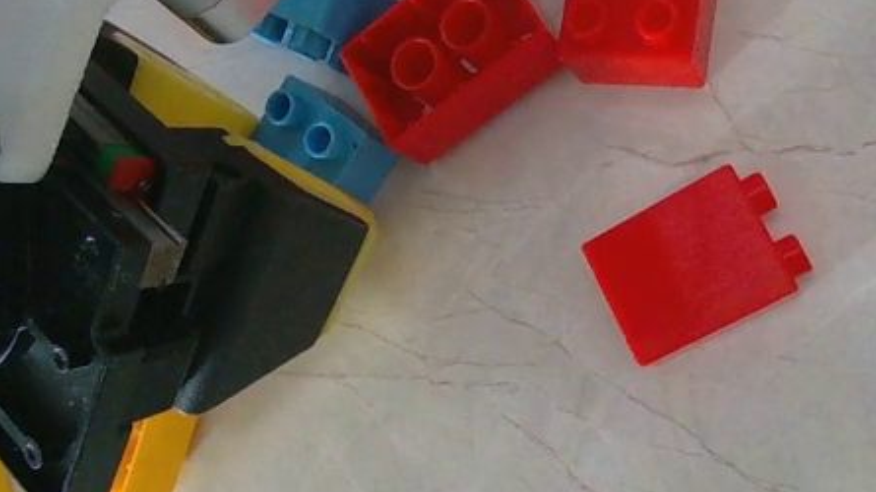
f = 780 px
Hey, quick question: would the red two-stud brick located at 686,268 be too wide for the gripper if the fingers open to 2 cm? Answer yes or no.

yes

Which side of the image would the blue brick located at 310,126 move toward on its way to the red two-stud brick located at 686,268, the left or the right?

right

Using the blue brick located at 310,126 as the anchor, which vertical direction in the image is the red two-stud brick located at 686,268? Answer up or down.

down

